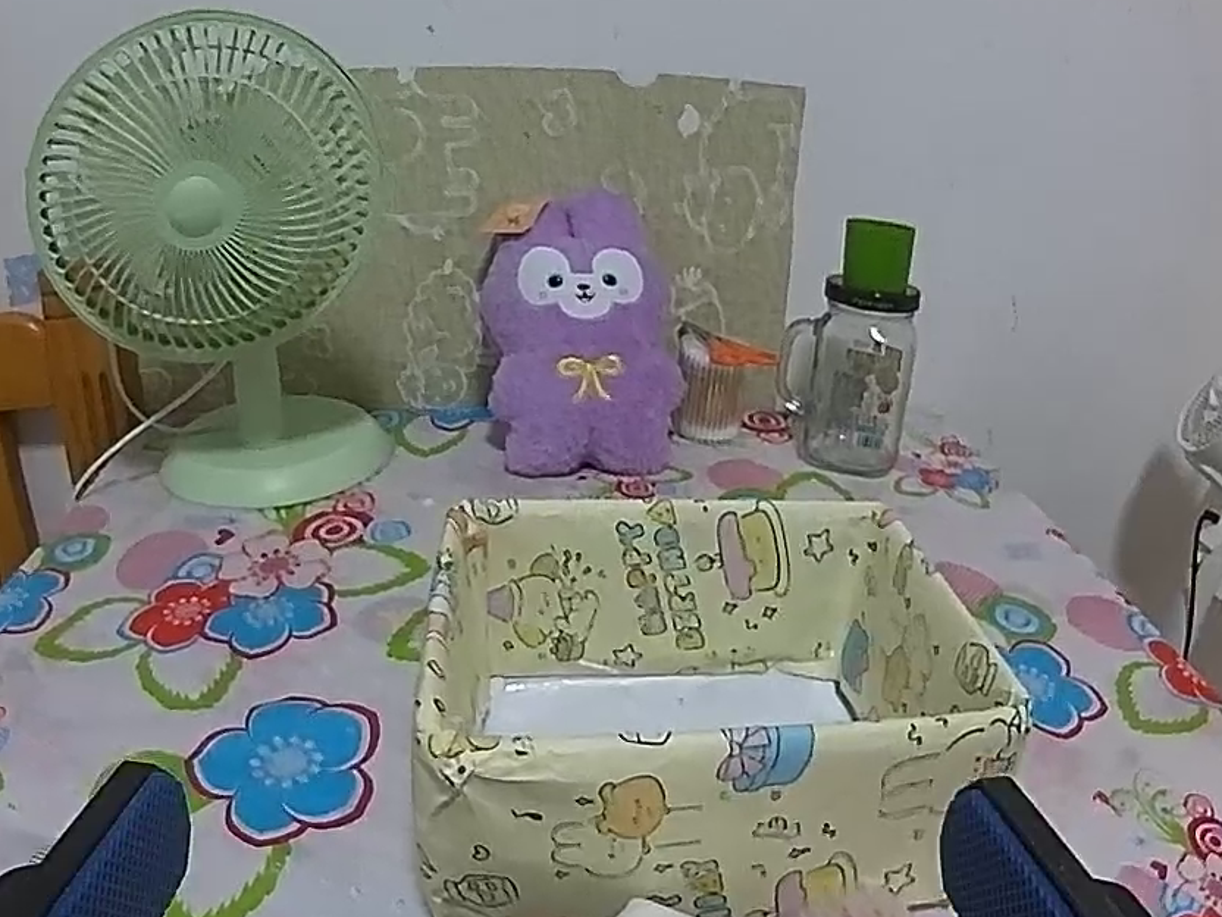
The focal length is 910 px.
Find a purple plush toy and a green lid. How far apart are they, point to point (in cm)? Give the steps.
Purple plush toy: pixel (583, 353), depth: about 62.1 cm
Green lid: pixel (879, 259), depth: about 59.4 cm
Difference across the image: about 22.0 cm
Depth difference = 62.1 - 59.4 = 2.7 cm
Total distance = sqrt(difference across the image^2 + depth difference^2) = sqrt(22.0^2 + 2.7^2) = 22.2 cm
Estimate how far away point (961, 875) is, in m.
0.098
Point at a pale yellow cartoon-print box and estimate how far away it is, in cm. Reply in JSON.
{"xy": [708, 808], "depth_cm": 25.5}
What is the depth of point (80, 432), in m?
0.698
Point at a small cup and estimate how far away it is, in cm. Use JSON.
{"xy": [708, 397], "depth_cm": 68.8}
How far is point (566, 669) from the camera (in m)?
0.405
